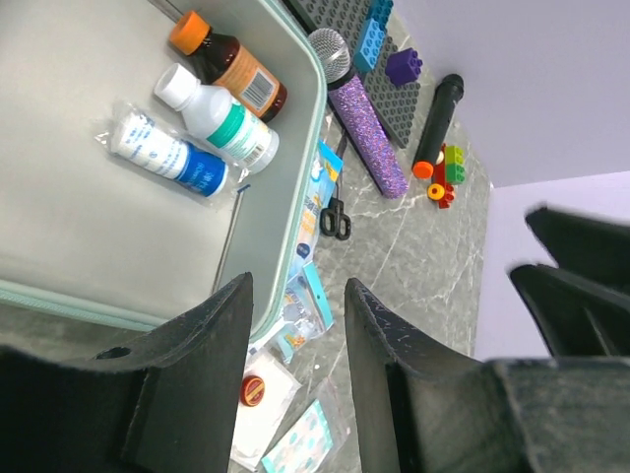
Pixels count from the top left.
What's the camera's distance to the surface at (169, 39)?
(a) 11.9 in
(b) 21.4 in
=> (a)
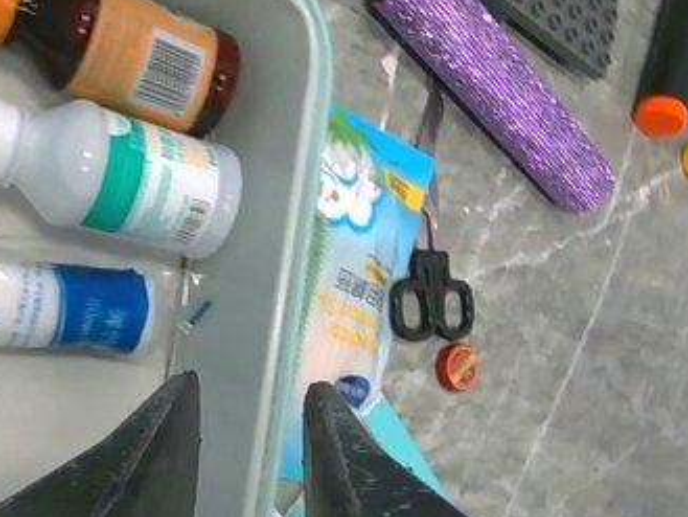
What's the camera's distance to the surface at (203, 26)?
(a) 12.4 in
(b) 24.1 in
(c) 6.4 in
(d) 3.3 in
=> (a)
